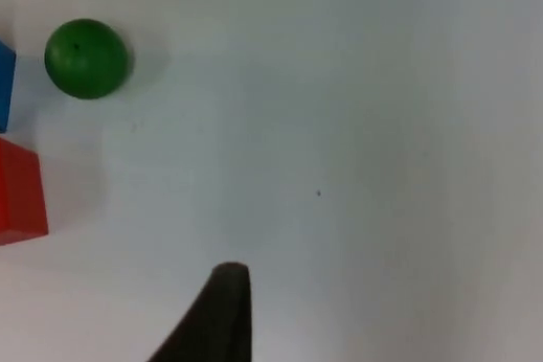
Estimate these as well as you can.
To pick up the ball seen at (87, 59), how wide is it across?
45 mm
